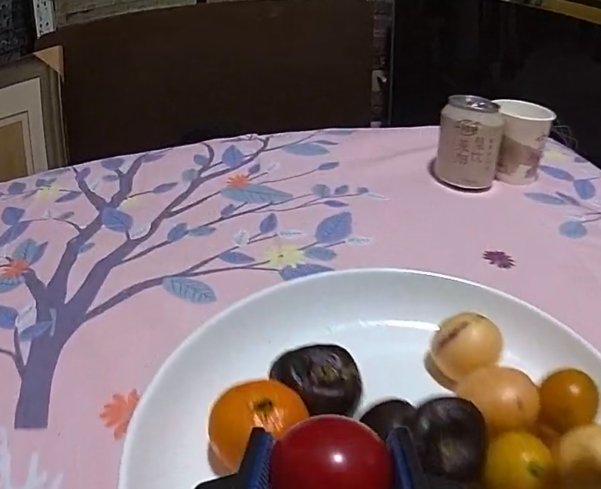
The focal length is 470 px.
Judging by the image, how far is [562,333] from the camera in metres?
0.243

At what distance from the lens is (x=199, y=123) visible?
1227mm

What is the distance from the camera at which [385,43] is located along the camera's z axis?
3.998 ft

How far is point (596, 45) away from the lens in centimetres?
116.7

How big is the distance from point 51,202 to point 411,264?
371mm

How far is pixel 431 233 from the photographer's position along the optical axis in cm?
39.9

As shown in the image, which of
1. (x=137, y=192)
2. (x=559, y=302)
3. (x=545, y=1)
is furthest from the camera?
(x=545, y=1)

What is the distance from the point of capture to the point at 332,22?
1.173 metres

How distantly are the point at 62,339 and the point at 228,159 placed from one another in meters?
0.291

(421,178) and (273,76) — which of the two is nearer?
(421,178)

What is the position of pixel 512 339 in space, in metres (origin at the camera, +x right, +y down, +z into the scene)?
(0.126, 0.054, 0.258)

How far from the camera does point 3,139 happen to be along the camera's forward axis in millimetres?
1075

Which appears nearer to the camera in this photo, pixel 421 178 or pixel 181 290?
pixel 181 290

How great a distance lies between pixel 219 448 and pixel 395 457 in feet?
0.352

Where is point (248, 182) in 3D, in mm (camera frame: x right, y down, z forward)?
(-52, -64, 477)

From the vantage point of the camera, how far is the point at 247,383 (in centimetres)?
19.9

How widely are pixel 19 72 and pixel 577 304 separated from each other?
51.29 inches

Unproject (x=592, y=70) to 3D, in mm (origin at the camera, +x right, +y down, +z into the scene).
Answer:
(881, -585, 1205)

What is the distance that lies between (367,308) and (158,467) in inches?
6.01

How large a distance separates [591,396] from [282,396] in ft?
0.496

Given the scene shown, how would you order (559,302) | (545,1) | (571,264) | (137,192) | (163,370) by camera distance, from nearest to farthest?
1. (163,370)
2. (559,302)
3. (571,264)
4. (137,192)
5. (545,1)

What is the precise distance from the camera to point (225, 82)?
1197 millimetres
